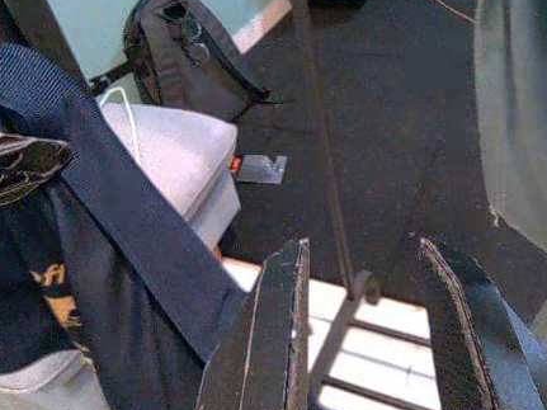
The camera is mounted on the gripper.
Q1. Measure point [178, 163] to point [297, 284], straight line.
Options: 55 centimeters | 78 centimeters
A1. 78 centimeters

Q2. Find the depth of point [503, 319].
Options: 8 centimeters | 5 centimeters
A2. 8 centimeters

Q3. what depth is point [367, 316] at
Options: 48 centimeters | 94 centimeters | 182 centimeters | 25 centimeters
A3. 94 centimeters

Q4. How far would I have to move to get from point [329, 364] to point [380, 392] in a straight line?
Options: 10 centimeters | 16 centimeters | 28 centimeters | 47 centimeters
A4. 10 centimeters

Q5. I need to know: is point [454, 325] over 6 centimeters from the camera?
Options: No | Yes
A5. Yes

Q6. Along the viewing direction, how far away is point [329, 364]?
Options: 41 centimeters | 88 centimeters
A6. 88 centimeters

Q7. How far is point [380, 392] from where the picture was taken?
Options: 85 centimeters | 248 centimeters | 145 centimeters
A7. 85 centimeters

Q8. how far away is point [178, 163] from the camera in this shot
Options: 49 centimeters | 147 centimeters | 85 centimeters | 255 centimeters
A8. 85 centimeters

